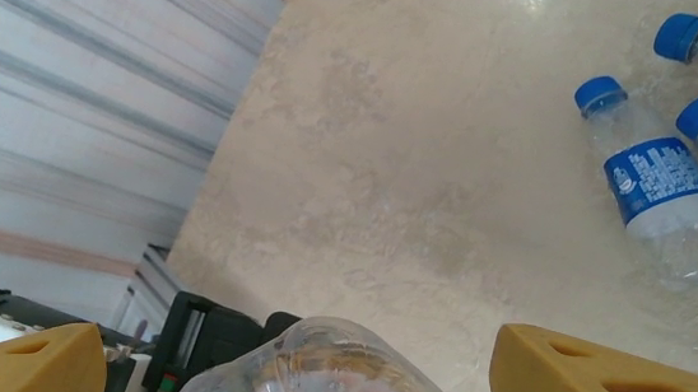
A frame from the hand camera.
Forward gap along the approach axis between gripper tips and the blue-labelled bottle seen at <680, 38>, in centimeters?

26.7 cm

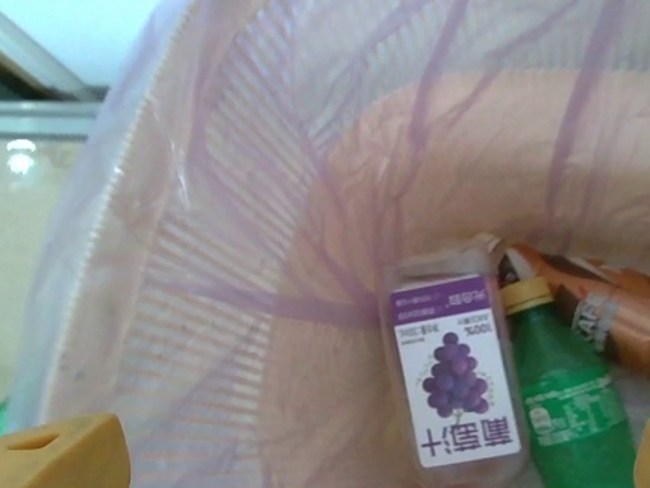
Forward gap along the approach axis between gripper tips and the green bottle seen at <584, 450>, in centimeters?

16.4 cm

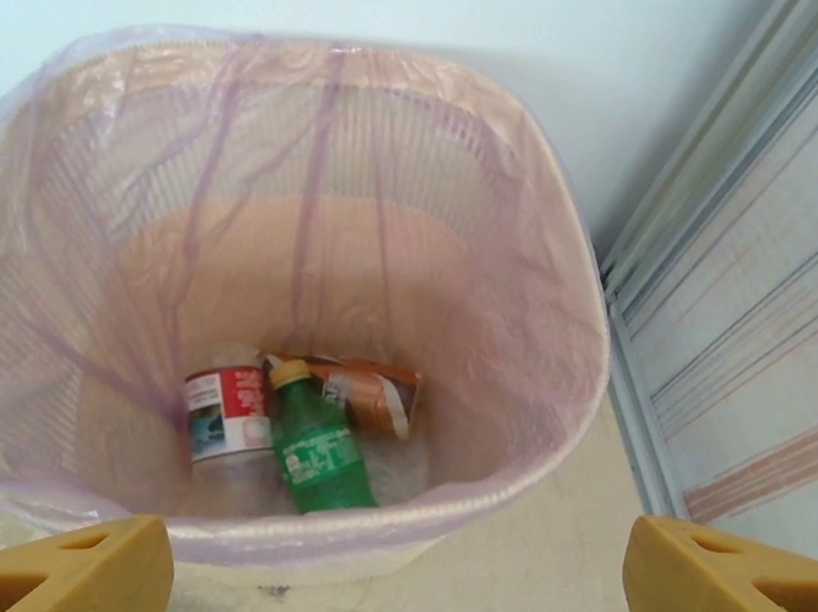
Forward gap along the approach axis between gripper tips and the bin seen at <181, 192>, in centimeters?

28.0 cm

